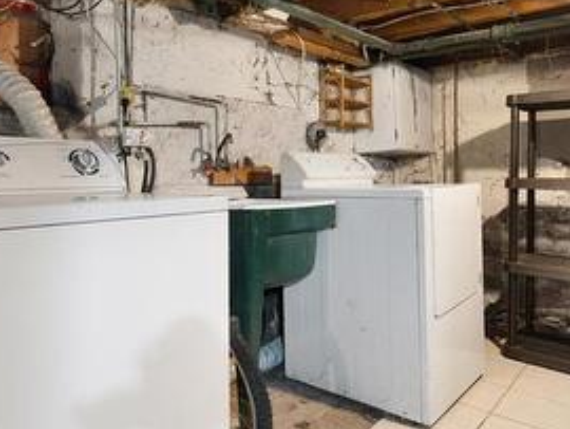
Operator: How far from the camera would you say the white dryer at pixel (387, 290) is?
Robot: 201 cm
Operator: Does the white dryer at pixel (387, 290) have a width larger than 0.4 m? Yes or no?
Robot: yes
